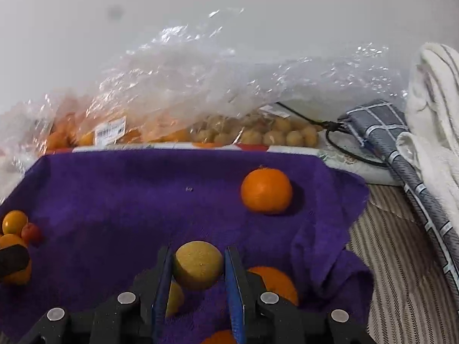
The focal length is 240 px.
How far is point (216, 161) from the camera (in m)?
0.22
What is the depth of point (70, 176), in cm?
25.4
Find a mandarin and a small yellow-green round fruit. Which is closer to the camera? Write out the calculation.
Mandarin: pixel (266, 189), depth ≈ 17.2 cm
Small yellow-green round fruit: pixel (198, 265), depth ≈ 10.8 cm
Comparison: 10.8 < 17.2
Closer to the camera: small yellow-green round fruit
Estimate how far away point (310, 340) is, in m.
0.06
